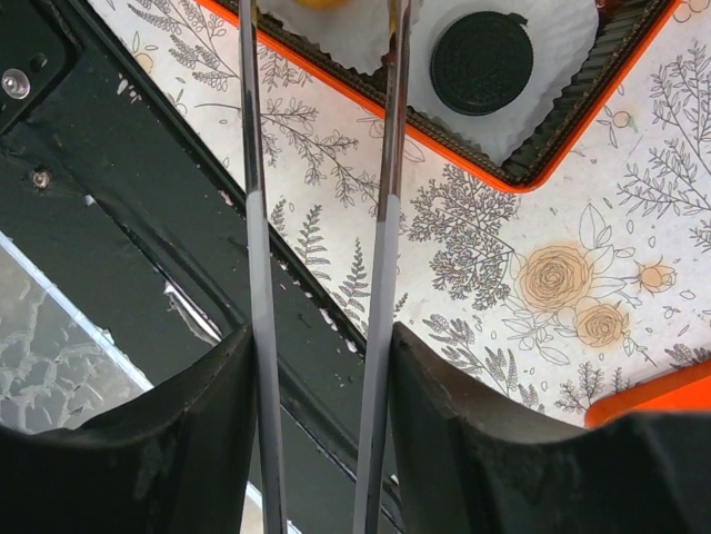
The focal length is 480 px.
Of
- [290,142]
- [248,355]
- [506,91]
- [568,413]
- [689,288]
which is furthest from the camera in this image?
[568,413]

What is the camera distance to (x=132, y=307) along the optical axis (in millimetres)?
283

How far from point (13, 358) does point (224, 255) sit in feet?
0.530

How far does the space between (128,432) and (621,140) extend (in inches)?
10.57

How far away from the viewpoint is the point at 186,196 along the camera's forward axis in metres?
0.265

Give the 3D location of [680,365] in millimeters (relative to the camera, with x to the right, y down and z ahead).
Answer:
(191, 58, 293)

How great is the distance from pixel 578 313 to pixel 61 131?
1.010 ft

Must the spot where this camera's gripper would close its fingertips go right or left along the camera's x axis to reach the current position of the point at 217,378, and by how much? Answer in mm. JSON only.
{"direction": "left", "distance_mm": 18}

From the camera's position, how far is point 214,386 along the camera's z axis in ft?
0.298

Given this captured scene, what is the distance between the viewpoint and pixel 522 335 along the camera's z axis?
28.9cm

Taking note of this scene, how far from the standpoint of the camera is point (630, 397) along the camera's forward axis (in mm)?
294

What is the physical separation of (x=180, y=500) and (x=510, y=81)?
227 millimetres

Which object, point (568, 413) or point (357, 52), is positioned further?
point (568, 413)

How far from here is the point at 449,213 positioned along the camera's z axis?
0.267 meters

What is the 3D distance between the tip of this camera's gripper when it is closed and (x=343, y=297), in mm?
134

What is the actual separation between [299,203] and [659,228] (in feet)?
0.642

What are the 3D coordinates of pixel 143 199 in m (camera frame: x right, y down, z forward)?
(-0.120, -0.038, 0.265)

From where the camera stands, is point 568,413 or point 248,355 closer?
point 248,355

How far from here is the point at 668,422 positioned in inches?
1.39

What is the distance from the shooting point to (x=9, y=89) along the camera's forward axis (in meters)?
0.241

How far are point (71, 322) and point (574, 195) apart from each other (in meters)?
0.303

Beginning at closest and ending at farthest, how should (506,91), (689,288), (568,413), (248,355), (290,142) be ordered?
(248,355) → (506,91) → (290,142) → (689,288) → (568,413)

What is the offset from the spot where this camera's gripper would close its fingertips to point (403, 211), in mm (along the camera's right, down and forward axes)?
(36, -50, 118)

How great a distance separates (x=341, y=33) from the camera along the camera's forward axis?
0.778ft

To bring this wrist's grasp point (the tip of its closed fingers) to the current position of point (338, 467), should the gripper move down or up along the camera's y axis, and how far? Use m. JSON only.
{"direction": "down", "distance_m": 0.113}

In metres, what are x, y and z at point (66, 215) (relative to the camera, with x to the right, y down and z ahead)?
(-0.167, -0.030, 0.266)
